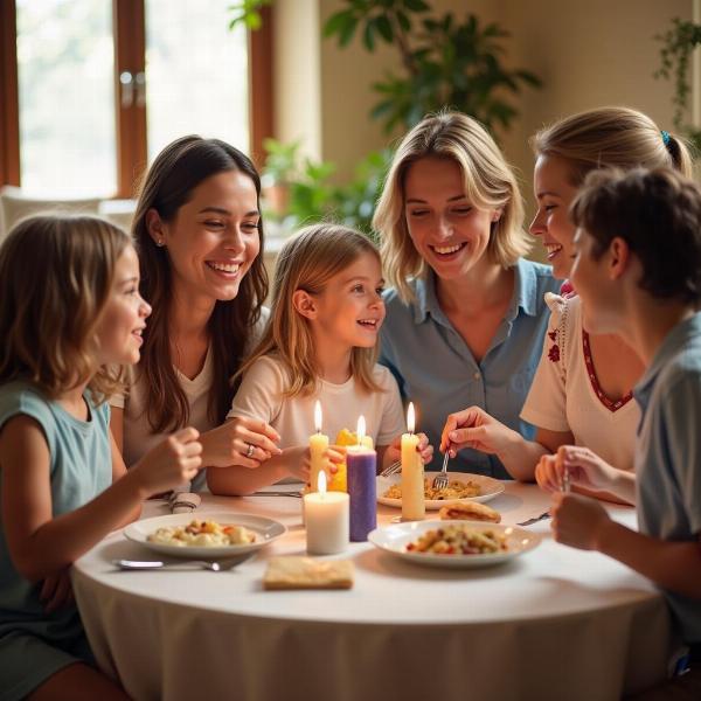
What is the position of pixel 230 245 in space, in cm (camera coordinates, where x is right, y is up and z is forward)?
(-30, 26, 259)

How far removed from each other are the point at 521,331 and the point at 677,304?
1154 mm

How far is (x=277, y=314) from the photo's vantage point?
2658 mm

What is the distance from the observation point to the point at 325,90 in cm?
608

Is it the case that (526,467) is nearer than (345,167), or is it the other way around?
(526,467)

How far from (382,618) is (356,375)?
1.29 metres

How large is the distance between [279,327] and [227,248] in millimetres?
243

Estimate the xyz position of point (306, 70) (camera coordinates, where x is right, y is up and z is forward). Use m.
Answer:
(-0.26, 1.65, 6.18)

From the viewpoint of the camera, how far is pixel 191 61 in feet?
21.0

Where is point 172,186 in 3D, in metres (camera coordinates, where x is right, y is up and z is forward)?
(-0.44, 0.41, 2.61)

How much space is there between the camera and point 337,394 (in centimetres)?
265

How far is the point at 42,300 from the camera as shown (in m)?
1.89

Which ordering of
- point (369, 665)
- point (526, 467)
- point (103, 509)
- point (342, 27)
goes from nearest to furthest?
point (369, 665)
point (103, 509)
point (526, 467)
point (342, 27)

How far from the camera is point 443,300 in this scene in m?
2.95

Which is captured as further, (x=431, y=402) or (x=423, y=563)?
(x=431, y=402)

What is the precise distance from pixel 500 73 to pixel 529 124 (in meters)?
0.48

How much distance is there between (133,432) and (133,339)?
0.63m

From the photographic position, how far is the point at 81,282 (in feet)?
6.28

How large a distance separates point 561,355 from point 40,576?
48.0 inches

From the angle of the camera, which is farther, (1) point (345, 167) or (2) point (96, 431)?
(1) point (345, 167)

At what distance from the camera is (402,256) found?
2945 millimetres

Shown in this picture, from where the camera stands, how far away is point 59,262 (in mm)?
1906

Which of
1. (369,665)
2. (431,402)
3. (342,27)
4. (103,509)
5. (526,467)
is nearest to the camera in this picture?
(369,665)
